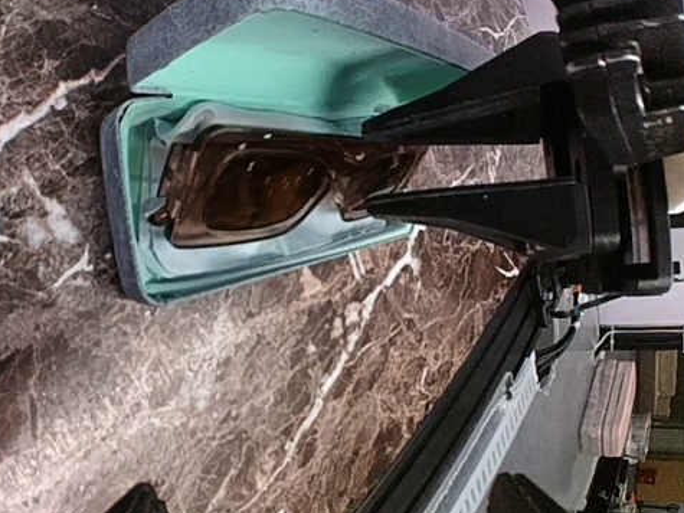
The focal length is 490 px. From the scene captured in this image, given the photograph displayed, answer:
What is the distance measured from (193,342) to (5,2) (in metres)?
0.137

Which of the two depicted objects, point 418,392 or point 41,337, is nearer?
point 41,337

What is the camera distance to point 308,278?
223mm

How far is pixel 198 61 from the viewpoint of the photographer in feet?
0.440

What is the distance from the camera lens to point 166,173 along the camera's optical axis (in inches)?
5.73

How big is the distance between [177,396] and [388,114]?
127 millimetres

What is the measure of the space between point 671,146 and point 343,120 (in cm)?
15.4

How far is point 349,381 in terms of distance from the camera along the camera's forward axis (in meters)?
0.243

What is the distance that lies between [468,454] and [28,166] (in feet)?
1.103

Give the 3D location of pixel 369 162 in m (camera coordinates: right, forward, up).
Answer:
(0.012, 0.206, 0.040)

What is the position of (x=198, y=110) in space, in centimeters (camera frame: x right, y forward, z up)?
(-4.8, 15.5, 4.9)

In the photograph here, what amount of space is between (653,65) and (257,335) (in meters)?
0.169

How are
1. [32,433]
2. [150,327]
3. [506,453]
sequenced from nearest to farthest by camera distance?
1. [32,433]
2. [150,327]
3. [506,453]

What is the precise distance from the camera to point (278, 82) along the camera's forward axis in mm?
172

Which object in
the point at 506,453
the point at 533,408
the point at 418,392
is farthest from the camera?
the point at 533,408

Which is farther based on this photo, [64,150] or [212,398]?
[212,398]

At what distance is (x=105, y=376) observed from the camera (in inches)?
5.74

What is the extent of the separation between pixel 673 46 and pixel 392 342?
0.225 metres

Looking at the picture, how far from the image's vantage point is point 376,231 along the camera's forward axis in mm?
243

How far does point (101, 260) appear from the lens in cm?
14.7

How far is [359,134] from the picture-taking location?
0.722 ft

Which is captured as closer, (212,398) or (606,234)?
(606,234)

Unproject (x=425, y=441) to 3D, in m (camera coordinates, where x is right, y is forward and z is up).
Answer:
(0.054, 0.300, -0.118)
